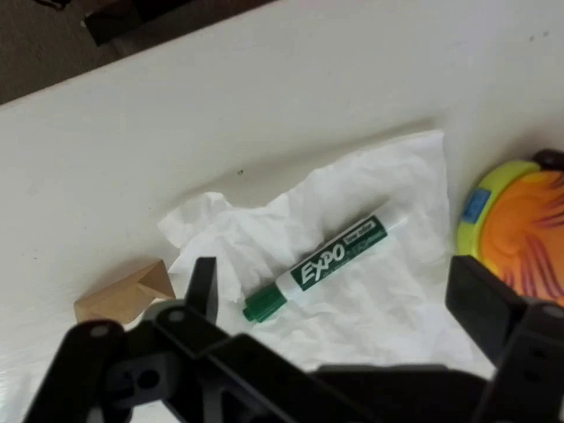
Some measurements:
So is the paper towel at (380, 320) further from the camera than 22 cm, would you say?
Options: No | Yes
Yes
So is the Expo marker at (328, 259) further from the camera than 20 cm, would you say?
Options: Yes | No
Yes
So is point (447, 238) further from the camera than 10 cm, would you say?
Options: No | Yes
Yes
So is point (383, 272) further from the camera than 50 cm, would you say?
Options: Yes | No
No
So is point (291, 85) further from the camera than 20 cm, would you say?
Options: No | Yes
Yes
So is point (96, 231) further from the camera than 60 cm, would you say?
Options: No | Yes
No
